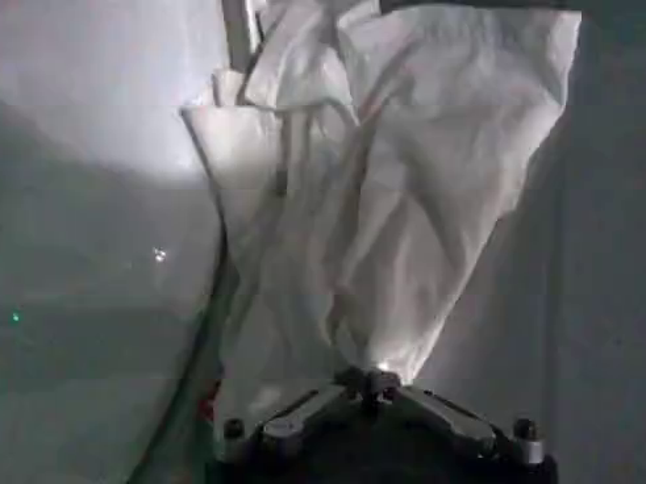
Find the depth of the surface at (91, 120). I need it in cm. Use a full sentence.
The surface at (91, 120) sits 24.6 cm from the camera.

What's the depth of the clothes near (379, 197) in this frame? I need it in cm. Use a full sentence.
The camera is separated from the clothes near (379, 197) by 23.5 cm.

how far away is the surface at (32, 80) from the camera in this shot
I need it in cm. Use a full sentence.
Looking through the camera, the surface at (32, 80) is about 22.1 cm away.

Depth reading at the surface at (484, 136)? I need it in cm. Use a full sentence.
The surface at (484, 136) has a depth from the camera of 23.2 cm.

